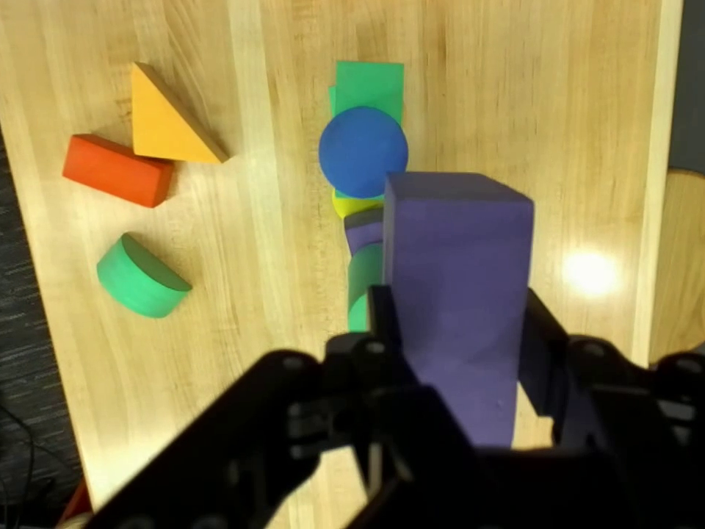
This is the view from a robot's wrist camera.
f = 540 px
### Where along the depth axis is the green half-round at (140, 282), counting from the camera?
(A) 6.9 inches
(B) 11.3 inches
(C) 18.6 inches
(C)

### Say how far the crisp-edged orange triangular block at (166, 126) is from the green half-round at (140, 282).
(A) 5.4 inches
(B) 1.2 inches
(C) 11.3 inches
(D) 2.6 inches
(A)

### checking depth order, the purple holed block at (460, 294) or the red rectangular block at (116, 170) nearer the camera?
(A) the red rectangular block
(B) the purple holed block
(B)

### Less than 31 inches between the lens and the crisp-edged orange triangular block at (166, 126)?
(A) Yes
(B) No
(A)

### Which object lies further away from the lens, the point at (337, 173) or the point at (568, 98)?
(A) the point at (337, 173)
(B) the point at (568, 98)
(B)

